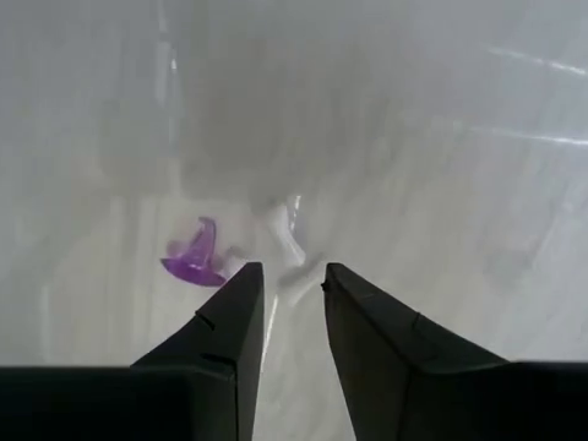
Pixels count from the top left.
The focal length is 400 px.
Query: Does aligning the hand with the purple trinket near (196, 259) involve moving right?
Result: no
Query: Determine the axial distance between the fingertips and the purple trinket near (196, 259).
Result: approx. 39 mm
